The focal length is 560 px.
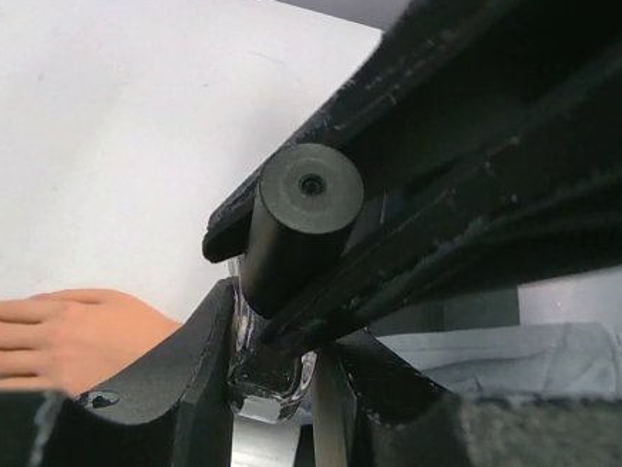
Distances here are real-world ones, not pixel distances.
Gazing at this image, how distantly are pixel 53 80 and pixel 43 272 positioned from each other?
9.66 inches

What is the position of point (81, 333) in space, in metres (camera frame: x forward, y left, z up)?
(0.369, 0.155, -0.068)

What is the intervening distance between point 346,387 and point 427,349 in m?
0.32

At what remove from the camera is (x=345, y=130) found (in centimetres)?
8.2

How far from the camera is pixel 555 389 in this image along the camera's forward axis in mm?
391

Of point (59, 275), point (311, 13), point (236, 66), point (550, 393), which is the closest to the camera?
point (550, 393)

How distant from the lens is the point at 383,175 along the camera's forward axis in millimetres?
97

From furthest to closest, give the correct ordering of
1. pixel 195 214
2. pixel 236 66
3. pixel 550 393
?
pixel 236 66, pixel 195 214, pixel 550 393

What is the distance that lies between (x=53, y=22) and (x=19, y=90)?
0.430 feet

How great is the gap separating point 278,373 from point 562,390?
344 millimetres

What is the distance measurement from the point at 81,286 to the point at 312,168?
399mm

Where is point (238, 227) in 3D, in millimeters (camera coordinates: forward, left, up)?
(89, 12, 1)

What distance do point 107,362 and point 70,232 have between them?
0.15 m

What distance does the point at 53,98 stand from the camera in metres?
0.56

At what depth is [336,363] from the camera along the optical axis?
0.09m

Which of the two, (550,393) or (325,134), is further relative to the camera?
(550,393)

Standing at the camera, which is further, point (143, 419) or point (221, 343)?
point (221, 343)

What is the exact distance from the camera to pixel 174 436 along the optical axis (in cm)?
6.0

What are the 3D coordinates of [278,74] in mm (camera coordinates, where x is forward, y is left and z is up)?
(653, 39, 186)

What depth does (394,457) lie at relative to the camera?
0.156ft

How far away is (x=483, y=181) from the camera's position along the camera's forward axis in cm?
7.5

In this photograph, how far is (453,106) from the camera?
0.284 ft

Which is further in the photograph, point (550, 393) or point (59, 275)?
point (59, 275)
